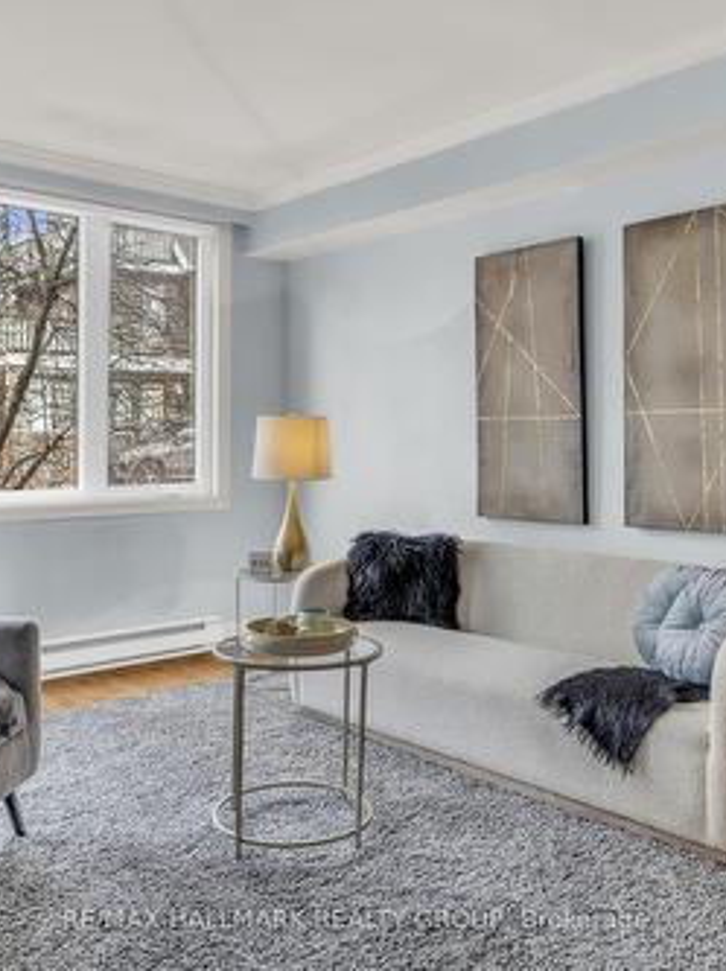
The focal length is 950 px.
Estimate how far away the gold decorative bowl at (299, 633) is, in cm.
269.5
